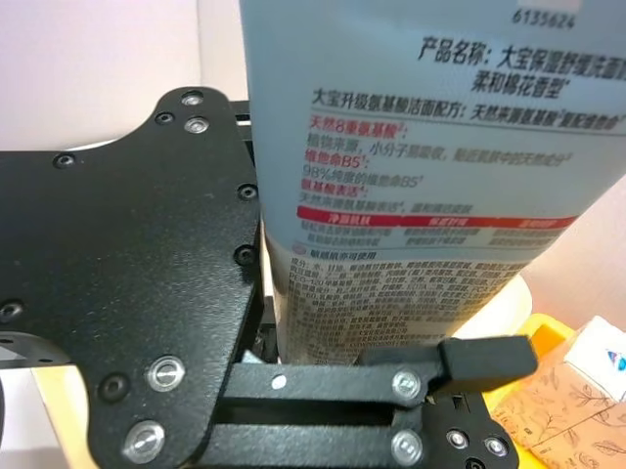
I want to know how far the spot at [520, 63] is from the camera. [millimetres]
I'd estimate 64 mm.
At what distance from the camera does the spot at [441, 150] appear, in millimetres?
Around 76 mm.
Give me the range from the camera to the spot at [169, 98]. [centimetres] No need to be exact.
Depth: 14 cm.
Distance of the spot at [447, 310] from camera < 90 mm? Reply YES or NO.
NO.
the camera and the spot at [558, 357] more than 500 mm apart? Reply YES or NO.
NO.
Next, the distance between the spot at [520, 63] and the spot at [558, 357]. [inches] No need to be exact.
About 11 in apart.
